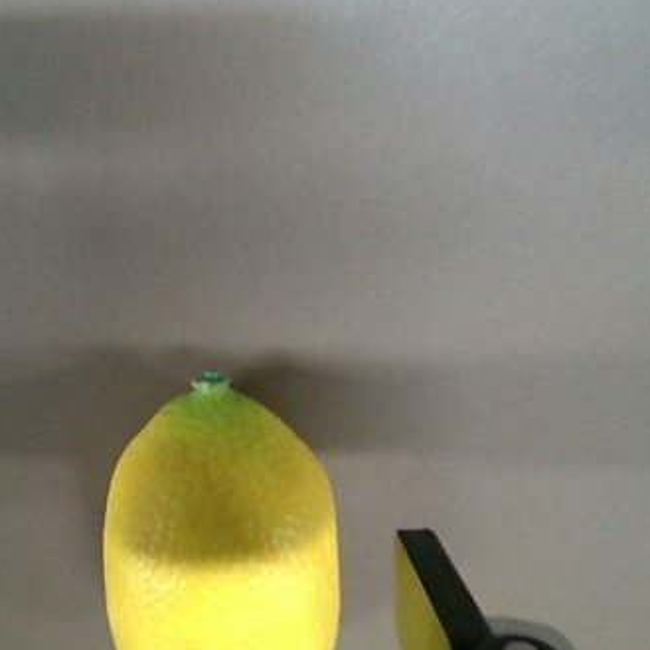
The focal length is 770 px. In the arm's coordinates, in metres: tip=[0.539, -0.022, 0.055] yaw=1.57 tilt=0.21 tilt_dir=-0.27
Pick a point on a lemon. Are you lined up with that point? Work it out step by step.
Lemon: pixel (218, 558)
Spot straight below the gripper: (175, 514)
Offset right in the image ≈ 0.010 m
Offset up in the image ≈ -0.008 m
Image right, in the arm's axes = (cos(yaw), sin(yaw)) = (cos(1.57), sin(1.57)) = (0.001, 1.000)
Image up, in the arm's axes = (-sin(yaw), cos(yaw)) = (-1.000, 0.001)
Move = offset right * image right + offset up * image up = 0.010 * (0.001, 1.000) + (-0.008) * (-1.000, 0.001) = (0.008, 0.010) m
New position = tip + move = (0.539, -0.022) + (0.008, 0.010) = (0.547, -0.012) m
Distance to move = sqrt(0.008^2 + 0.010^2) = 0.013 m
Lined up (within 0.02 m)? 0.013 < 0.02, so yes
